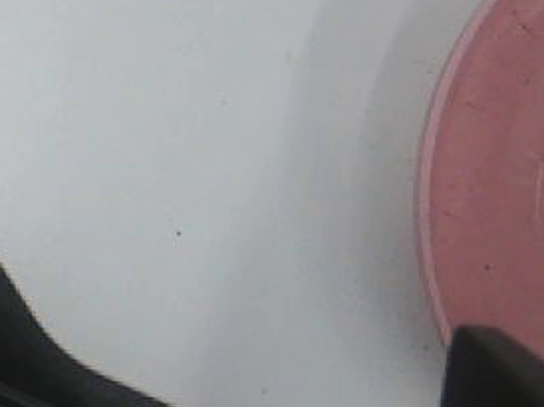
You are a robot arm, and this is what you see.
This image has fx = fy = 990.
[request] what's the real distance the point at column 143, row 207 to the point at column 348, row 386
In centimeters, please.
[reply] Close to 8.1 cm.
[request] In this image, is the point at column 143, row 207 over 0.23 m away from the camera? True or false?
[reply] True.
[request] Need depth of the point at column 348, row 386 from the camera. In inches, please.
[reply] It's 12.1 in away.
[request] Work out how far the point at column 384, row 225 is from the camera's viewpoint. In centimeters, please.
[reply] Its depth is about 30.8 cm.
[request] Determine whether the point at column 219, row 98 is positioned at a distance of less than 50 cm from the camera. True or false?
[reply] True.
